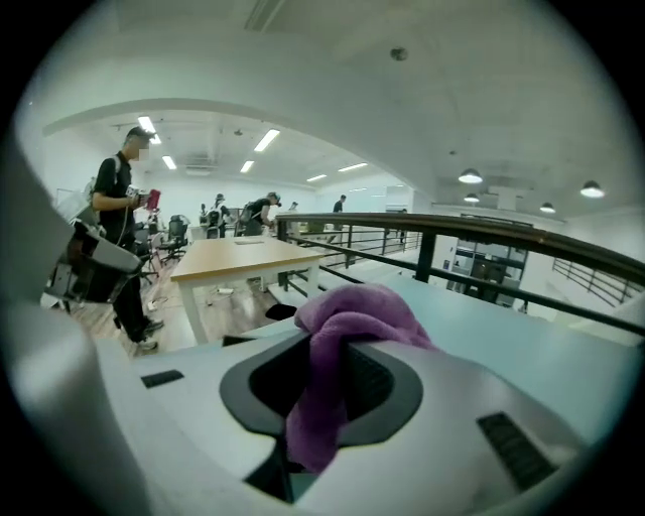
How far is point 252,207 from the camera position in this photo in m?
2.211

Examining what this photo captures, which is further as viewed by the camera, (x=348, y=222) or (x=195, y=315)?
(x=348, y=222)

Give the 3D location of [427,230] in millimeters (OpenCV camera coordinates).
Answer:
(433, -101, 555)

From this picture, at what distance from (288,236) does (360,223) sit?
93.9 centimetres

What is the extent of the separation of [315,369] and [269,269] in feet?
2.343

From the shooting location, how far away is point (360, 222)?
83.8 cm

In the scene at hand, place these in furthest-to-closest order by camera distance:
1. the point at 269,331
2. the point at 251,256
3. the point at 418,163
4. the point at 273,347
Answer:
the point at 418,163
the point at 251,256
the point at 269,331
the point at 273,347

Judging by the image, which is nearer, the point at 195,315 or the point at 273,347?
the point at 273,347

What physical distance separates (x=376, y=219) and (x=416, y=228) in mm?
210

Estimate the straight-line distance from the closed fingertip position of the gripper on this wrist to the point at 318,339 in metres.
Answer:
0.014

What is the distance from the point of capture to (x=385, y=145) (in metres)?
2.388

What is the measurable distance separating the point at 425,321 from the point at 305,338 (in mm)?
334

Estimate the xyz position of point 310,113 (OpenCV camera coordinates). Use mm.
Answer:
(-155, -1782, 1504)

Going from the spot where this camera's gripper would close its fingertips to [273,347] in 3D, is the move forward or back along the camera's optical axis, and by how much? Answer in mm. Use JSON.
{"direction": "back", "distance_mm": 31}

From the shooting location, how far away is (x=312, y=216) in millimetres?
1188

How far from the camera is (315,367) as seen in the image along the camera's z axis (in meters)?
0.090

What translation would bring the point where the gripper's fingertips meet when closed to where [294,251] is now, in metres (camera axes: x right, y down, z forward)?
(-0.186, -0.075, 0.911)

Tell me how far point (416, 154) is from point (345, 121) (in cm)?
217.3

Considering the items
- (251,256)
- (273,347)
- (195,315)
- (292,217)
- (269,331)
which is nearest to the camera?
(273,347)

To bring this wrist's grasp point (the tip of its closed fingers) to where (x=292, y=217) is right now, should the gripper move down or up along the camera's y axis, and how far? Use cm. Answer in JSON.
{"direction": "up", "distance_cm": 41.8}

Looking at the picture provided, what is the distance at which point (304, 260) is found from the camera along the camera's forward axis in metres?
0.883

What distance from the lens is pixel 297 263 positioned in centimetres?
85.6

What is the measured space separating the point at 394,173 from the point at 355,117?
1700 millimetres

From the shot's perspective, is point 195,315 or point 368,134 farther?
point 368,134

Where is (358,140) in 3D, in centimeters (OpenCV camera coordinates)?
(56.3, -183.5, 207.8)

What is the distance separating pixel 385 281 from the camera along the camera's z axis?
53.4 centimetres

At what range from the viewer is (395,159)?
8.975 feet
